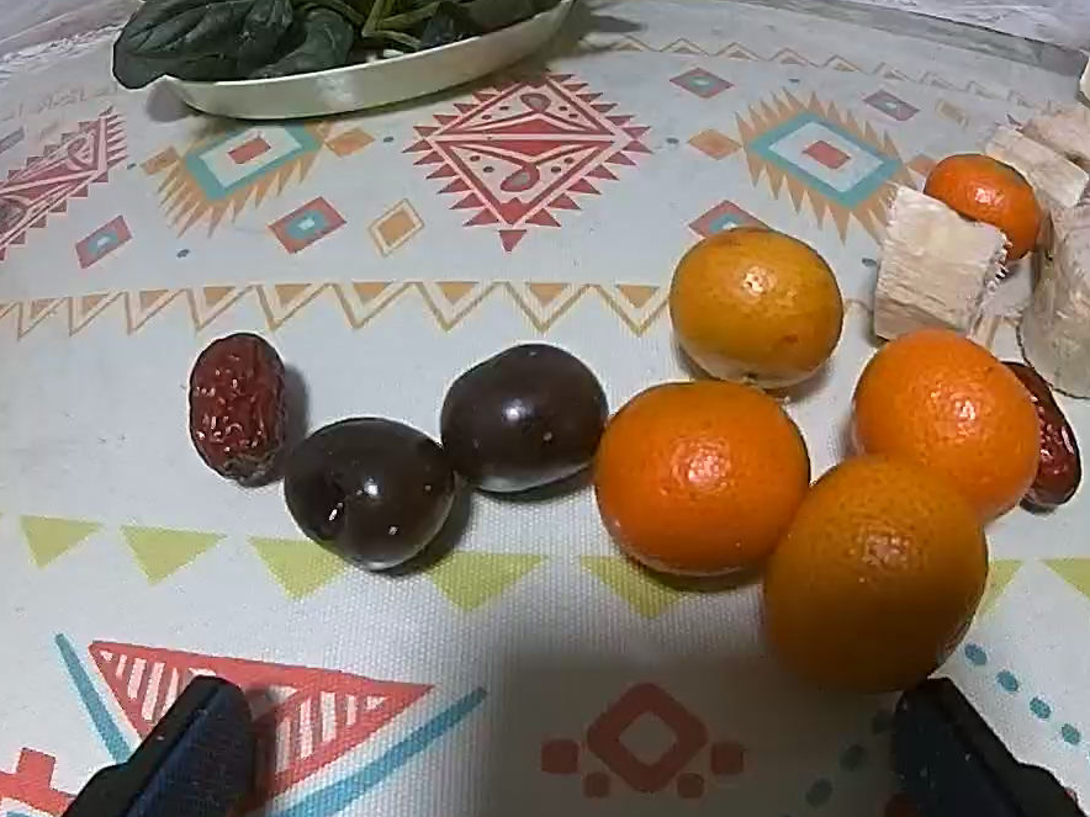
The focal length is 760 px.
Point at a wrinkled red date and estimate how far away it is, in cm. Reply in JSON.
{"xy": [242, 376], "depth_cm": 13.5}
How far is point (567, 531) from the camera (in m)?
0.136
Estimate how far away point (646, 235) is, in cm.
18.7
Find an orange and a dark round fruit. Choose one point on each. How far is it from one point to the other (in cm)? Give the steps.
Orange: pixel (700, 470), depth ≈ 10.7 cm
Dark round fruit: pixel (371, 487), depth ≈ 11.6 cm
Gap in the image plane ≈ 5.0 cm
Depth gap = 11.6 - 10.7 = 0.9 cm
Distance = sqrt(gap in the image plane^2 + depth gap^2) = sqrt(5.0^2 + 0.9^2) = 5.1 cm
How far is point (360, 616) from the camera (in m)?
0.126
